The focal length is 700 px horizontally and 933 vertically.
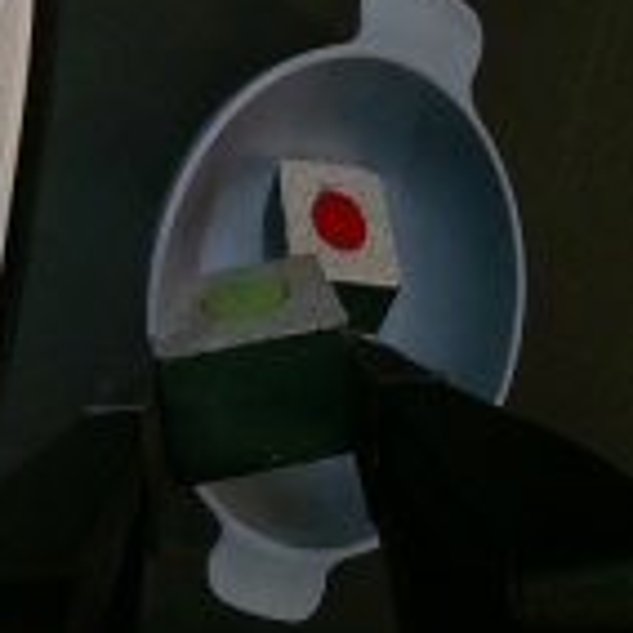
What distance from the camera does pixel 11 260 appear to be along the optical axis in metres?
0.23

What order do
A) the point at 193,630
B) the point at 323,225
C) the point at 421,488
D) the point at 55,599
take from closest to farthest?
the point at 55,599, the point at 421,488, the point at 323,225, the point at 193,630

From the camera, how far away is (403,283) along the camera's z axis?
257 mm

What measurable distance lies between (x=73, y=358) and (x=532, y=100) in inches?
7.38

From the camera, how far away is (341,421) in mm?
128

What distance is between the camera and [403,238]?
0.25 metres

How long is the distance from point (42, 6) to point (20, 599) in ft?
0.60

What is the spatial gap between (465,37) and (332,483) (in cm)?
11.9

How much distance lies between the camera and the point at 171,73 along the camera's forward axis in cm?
23.2

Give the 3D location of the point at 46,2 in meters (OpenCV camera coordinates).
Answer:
(-0.089, -0.078, 0.215)

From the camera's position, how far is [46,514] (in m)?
0.08

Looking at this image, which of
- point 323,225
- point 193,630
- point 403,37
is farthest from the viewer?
point 193,630

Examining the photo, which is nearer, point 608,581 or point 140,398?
point 608,581

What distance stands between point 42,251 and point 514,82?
0.18 m

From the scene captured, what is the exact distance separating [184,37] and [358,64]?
6.8 centimetres

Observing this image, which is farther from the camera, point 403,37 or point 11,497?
point 403,37

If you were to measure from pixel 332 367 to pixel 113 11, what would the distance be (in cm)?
14.6

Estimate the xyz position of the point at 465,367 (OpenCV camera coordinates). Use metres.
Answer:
(0.049, 0.013, 0.241)

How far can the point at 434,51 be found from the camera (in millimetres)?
202

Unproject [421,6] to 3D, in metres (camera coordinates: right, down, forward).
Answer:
(0.029, -0.066, 0.199)

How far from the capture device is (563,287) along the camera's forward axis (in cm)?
29.4

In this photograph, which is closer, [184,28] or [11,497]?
[11,497]

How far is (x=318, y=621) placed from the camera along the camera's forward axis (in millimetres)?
288
